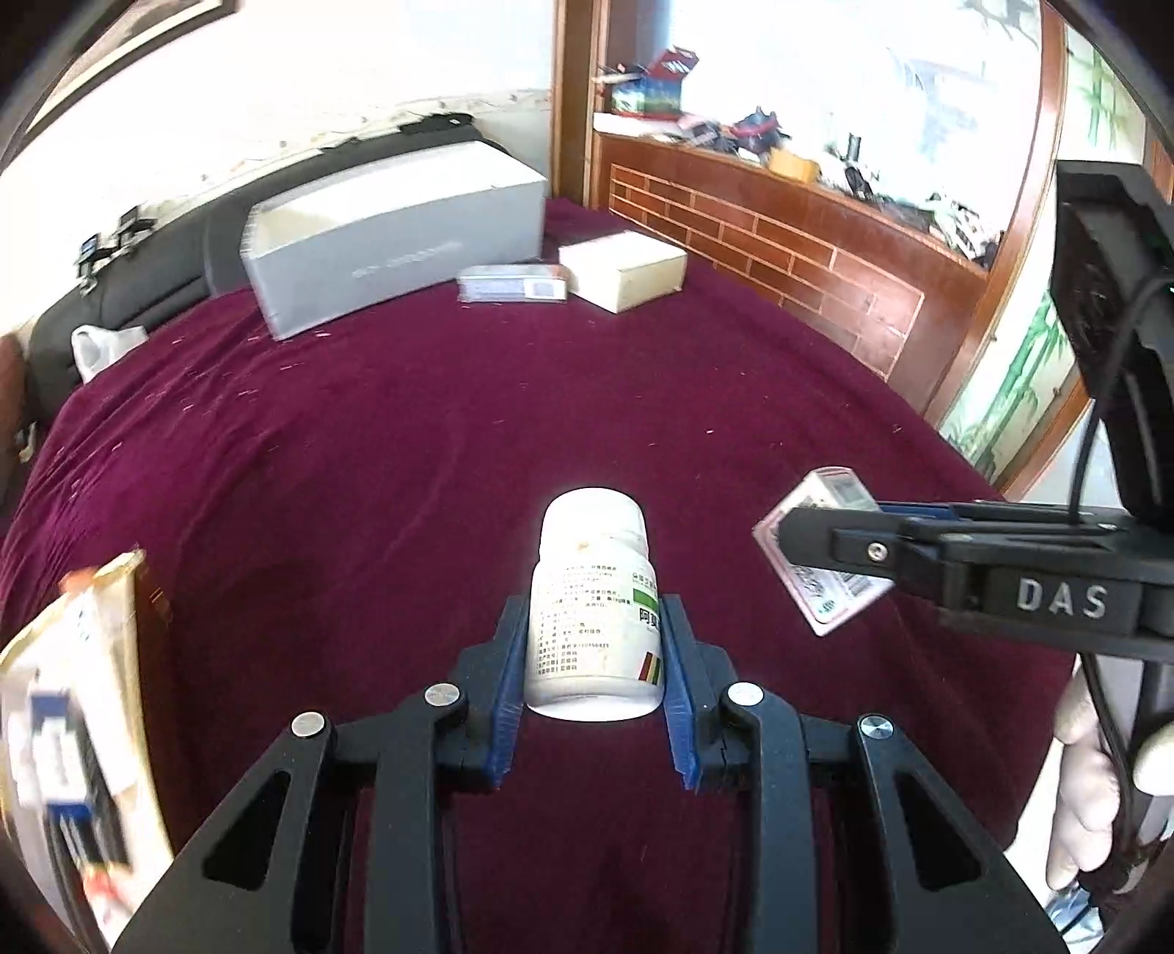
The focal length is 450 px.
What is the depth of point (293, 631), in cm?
17.8
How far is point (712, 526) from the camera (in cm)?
23.2
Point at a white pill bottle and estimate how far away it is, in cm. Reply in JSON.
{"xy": [593, 650], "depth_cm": 9.3}
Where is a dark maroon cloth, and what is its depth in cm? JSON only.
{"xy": [336, 501], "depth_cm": 23.0}
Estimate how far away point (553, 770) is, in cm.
15.2
